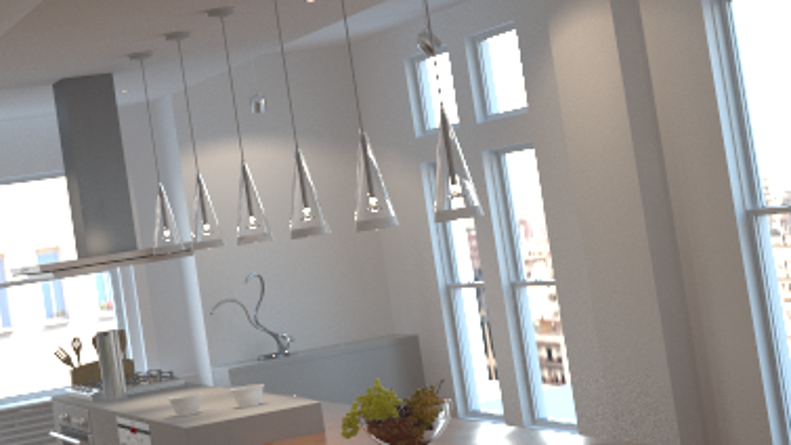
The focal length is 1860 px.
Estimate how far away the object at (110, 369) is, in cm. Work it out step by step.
Edge pixels: (107, 330), (117, 399)
Real span ≈ 35.5 cm
Span in the image = √((117 − 107)² + (399 − 330)²) = 70 px
Depth = focal length × real span ÷ span in the image = 1860 × 35.5 ÷ 70 = 943.3 cm
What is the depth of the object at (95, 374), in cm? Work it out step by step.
Edge pixels: (70, 376), (135, 370)
Real span ≈ 36.5 cm
Span in the image = √((135 − 70)² + (376 − 370)²) = 65 px
Depth = focal length × real span ÷ span in the image = 1860 × 36.5 ÷ 65 = 1044.5 cm
